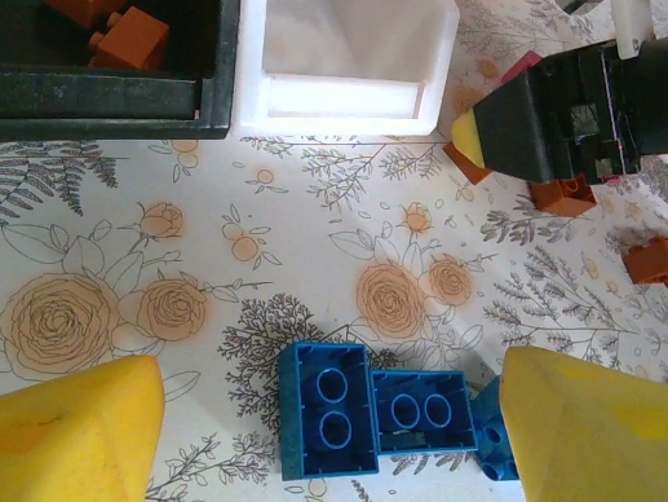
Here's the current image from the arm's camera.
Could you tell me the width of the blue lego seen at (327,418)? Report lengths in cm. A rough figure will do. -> Close to 4cm.
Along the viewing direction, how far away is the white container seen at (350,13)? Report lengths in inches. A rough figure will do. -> 13in or so.
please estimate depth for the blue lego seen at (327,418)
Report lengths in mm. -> About 192mm.
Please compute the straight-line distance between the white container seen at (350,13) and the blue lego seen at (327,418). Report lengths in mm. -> I'd say 246mm.
